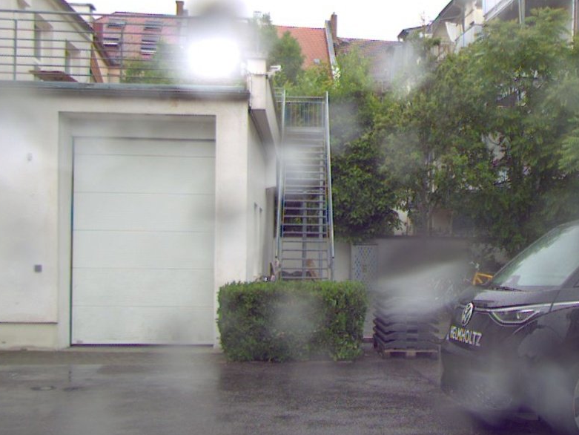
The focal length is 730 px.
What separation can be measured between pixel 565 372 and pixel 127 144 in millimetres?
8892

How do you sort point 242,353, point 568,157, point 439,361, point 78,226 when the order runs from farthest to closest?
point 568,157, point 78,226, point 242,353, point 439,361

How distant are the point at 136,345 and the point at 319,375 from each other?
3.70 meters

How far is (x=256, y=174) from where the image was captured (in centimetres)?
1569

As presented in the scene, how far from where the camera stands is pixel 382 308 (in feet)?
33.4

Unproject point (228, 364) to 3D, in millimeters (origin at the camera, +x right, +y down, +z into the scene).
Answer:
(-780, 1867, 9680)

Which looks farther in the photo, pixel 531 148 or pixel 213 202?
pixel 531 148

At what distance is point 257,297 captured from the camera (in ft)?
32.3

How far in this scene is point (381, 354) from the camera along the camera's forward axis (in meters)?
10.2

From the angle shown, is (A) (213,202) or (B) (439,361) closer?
(B) (439,361)

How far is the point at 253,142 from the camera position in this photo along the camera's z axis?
47.9ft

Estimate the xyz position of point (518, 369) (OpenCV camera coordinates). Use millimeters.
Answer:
(1834, 1165, 5639)

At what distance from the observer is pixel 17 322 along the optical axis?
39.0 ft

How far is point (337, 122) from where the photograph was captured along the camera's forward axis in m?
23.2

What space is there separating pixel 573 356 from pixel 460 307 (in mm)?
1170

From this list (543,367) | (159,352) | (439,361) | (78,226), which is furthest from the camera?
(78,226)

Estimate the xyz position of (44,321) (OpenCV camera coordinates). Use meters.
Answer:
(-3.81, 1.59, 11.89)

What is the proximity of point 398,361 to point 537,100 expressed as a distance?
950 centimetres

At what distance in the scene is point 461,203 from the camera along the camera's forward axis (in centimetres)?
2239

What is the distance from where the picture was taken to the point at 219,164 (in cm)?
1189

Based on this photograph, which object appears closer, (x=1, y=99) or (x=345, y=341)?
(x=345, y=341)

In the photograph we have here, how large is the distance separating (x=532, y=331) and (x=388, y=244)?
57.4 feet

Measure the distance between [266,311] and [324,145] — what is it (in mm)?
14192
